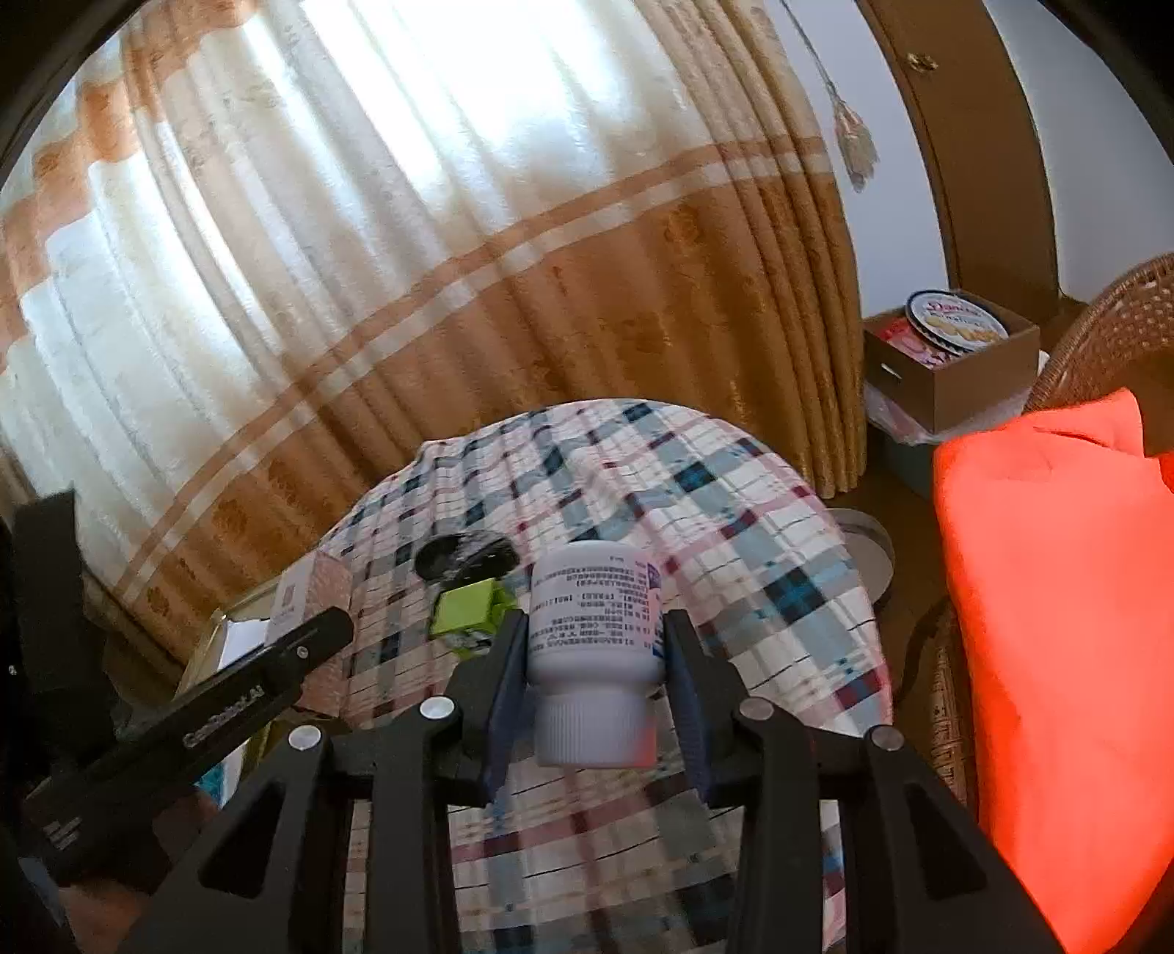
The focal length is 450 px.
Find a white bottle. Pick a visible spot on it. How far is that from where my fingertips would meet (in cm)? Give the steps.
Where the fingertips would meet: at (595, 629), depth: about 12.9 cm
White bottle: at (596, 637), depth: about 9.7 cm
Forward = object depth - fingertip depth = 9.7 - 12.9 = -3.2 cm
Right of the fingertips: about 0.0 cm
Down from the fingertips: about -0.7 cm
Straight-line distance = sqrt(forward^2 + right^2 + down^2) = sqrt((-3.2)^2 + 0.0^2 + (-0.7)^2) = 3.3 cm
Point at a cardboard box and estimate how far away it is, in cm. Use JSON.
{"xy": [947, 395], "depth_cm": 59.8}
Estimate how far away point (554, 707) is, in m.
0.094
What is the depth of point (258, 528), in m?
0.705
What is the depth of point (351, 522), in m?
0.465
